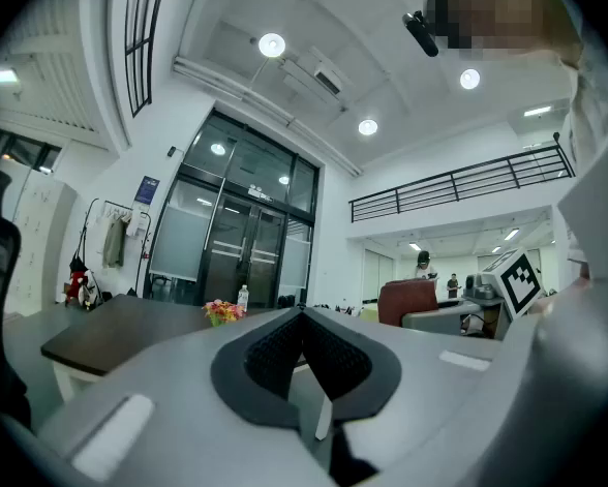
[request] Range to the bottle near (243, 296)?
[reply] 41.5 inches
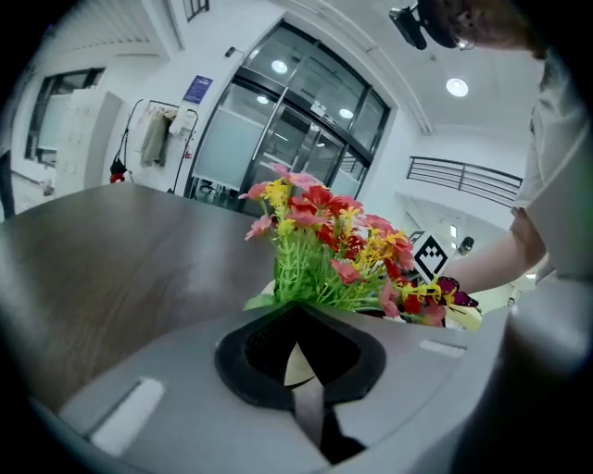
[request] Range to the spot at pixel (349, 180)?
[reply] 120.5 inches
